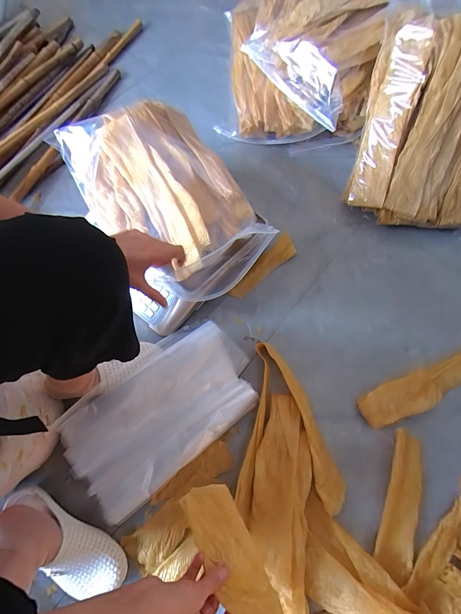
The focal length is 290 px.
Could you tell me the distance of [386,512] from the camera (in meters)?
0.556

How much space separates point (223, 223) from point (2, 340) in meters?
0.410

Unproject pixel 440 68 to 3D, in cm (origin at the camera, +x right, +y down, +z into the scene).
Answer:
(39.2, -44.7, 54.8)

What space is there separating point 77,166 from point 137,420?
54.5 cm

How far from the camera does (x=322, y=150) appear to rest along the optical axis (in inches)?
32.28

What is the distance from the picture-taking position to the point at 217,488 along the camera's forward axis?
1.499 feet

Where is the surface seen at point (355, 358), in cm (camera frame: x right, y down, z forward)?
(27.7, 11.4, 64.9)

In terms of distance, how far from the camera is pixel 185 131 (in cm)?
61.9

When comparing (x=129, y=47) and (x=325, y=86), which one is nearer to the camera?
(x=325, y=86)

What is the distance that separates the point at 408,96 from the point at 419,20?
12.5cm

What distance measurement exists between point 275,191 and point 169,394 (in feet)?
2.307

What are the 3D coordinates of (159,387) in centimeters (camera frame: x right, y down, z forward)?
(-14.0, 15.8, 57.7)

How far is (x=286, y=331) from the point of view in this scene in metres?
0.674

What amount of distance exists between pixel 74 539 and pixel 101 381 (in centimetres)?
26.2

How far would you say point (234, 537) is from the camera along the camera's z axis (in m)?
0.412

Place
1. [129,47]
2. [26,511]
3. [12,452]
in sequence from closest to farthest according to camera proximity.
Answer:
1. [12,452]
2. [26,511]
3. [129,47]

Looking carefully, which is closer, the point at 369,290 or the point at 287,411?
the point at 287,411

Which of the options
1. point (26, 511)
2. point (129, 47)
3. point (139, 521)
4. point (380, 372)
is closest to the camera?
point (26, 511)

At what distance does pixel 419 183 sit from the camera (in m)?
0.658

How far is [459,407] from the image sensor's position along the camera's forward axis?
25.57 inches

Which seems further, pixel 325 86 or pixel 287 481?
pixel 325 86

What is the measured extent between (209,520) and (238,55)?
1.082 metres

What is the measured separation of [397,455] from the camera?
579 millimetres
